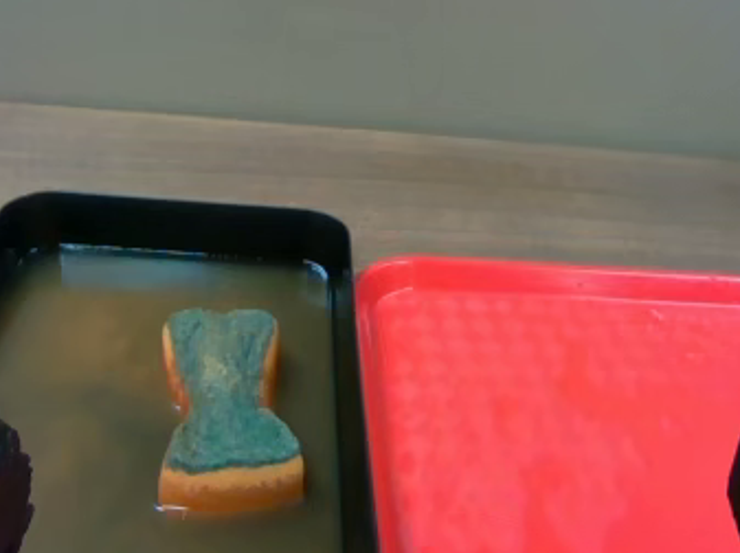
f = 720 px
Give me the fingertip distance to the tray @ (644, 424). Use cm.

The tray @ (644, 424) is located 29.4 centimetres from the end effector's fingertips.

Could you tell me how far to the left or right the sponge @ (227, 413) is from the fingers (cm)?

Laterally, the sponge @ (227, 413) lies away from the gripper tips by 5.9 centimetres to the left.

Along the approach axis only, how far from the fingertips to the sponge @ (227, 413) (cm)?

To be level with the sponge @ (227, 413), the gripper must still advance 14.2 centimetres.

